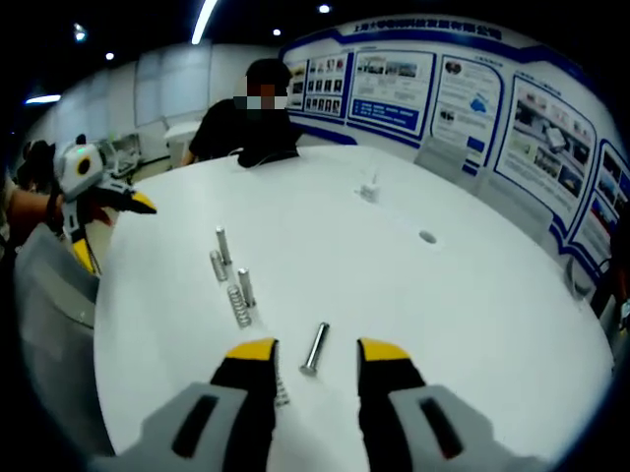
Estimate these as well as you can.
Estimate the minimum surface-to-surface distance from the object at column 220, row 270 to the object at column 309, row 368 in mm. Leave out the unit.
135
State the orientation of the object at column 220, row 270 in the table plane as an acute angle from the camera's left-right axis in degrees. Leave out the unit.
58
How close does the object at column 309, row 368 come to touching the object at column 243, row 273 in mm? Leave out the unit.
78
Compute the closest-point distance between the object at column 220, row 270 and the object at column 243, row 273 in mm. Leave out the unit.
51
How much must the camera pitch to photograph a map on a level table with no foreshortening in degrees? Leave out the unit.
54
